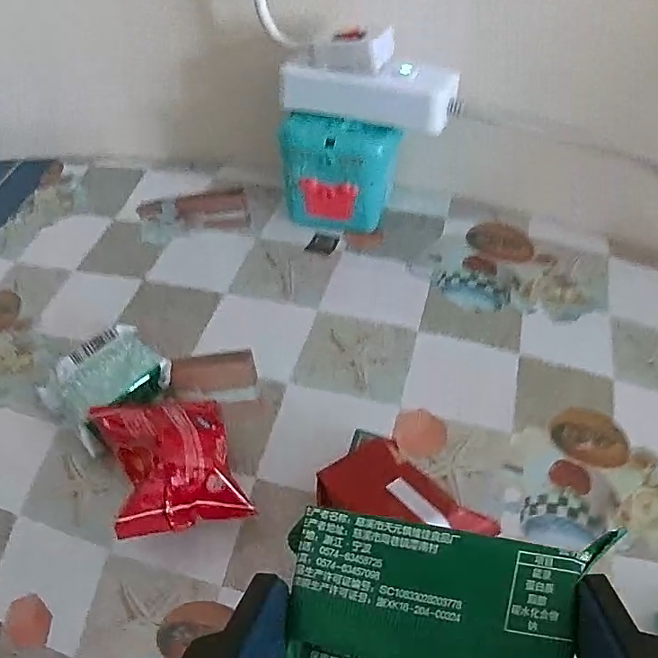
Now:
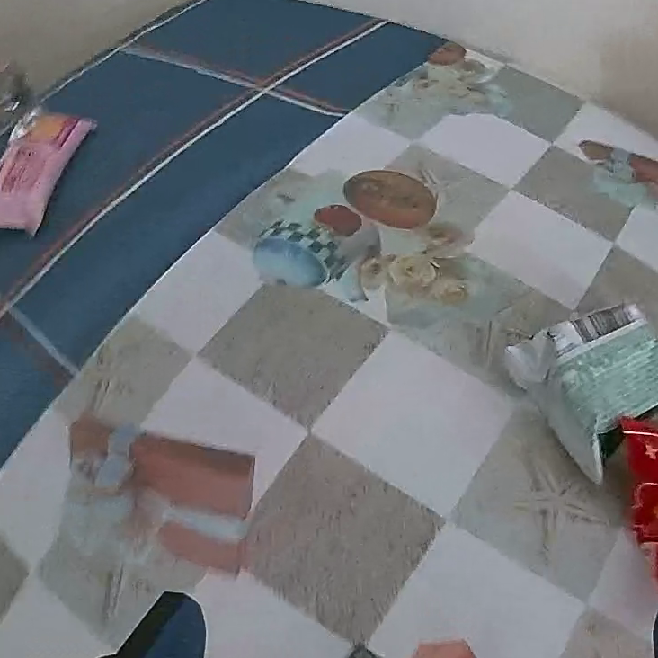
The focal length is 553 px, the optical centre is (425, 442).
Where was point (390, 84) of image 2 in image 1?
[7, 219]
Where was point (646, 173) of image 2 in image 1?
[188, 207]
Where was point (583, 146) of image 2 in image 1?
[139, 210]
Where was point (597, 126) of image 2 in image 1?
[153, 187]
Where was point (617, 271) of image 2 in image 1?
[141, 300]
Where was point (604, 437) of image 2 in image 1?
[88, 426]
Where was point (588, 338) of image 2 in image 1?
[79, 362]
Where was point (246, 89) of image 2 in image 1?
out of view
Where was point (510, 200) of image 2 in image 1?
[71, 279]
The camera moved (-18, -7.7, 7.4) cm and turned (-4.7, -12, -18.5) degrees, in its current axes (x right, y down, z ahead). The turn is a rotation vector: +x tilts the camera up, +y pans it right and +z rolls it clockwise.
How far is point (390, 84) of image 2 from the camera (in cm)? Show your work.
In image 1: (7, 219)
Lens distortion: too large to triangulate
Estimated depth ≈ 32.4 cm
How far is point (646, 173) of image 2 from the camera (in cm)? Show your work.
In image 1: (188, 207)
Lens distortion: too large to triangulate
Estimated depth ≈ 31.5 cm
